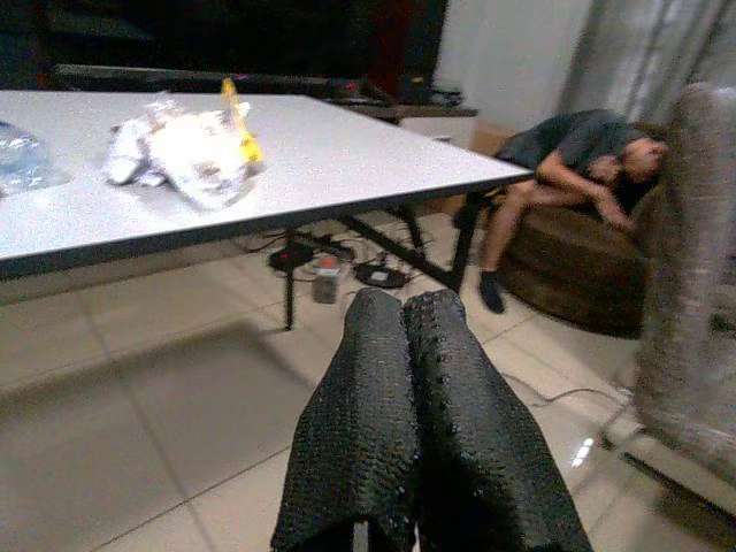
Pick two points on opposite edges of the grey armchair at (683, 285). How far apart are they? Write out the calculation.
Physical size: about 58.4 cm
Edge pixels: (683, 90), (683, 453)
Size in pixels = 453 - 90 = 363 px
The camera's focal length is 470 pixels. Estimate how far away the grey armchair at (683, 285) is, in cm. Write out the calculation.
Depth = focal length * physical size / size in pixels = 470 * 58.4 / 363 = 75.6 cm
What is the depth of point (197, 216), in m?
0.451
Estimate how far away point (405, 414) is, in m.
0.061
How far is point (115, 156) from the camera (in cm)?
51.1
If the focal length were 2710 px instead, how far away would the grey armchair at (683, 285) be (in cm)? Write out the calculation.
Depth = focal length * physical size / size in pixels = 2710 * 58.4 / 363 = 436.0 cm
